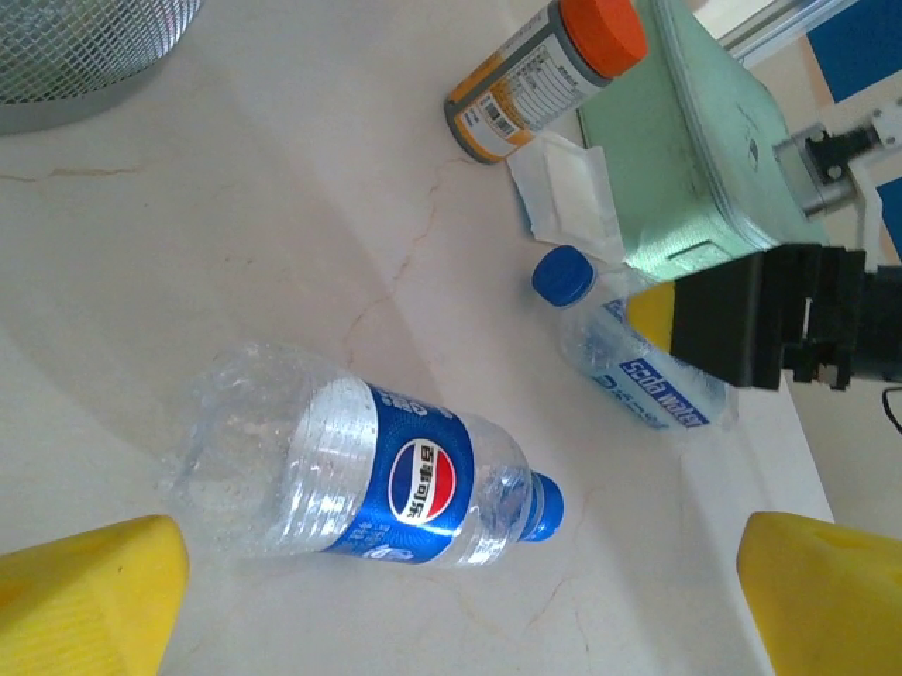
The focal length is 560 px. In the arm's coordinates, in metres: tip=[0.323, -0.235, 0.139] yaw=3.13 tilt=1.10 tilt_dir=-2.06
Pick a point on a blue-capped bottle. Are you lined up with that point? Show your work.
Blue-capped bottle: pixel (302, 458)
Spot straight below the gripper: (203, 576)
Gap right in the picture ≈ 0.002 m
Gap up in the picture ≈ 0.028 m
Picture right, in the arm's axes = (cos(yaw), sin(yaw)) = (cos(3.13), sin(3.13)) = (-1.000, 0.012)
Picture up, in the arm's axes = (-sin(yaw), cos(yaw)) = (-0.012, -1.000)
Move = gap right × picture right + gap up × picture up = 0.002 × (-1.000, 0.012) + 0.028 × (-0.012, -1.000) = (-0.002, -0.028) m
Target = tip + move = (0.323, -0.235) + (-0.002, -0.028) = (0.321, -0.263) m
Distance to move = √((-0.002)² + (-0.028)²) = 0.028 m
Lined up (within 0.02 m)? 0.028 ≥ 0.02, so no
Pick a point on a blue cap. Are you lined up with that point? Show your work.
Blue cap: pixel (565, 273)
Spot straight below the gripper: (203, 576)
Gap right in the picture ≈ 0.147 m
Gap up in the picture ≈ 0.155 m
Picture right, in the arm's axes = (cos(yaw), sin(yaw)) = (cos(3.13), sin(3.13)) = (-1.000, 0.012)
Picture up, in the arm's axes = (-sin(yaw), cos(yaw)) = (-0.012, -1.000)
Move = gap right × picture right + gap up × picture up = 0.147 × (-1.000, 0.012) + 0.155 × (-0.012, -1.000) = (-0.149, -0.153) m
Target = tip + move = (0.323, -0.235) + (-0.149, -0.153) = (0.174, -0.388) m
Distance to move = √((-0.149)² + (-0.153)²) = 0.214 m
Lined up (within 0.02 m)? 0.214 ≥ 0.02, so no
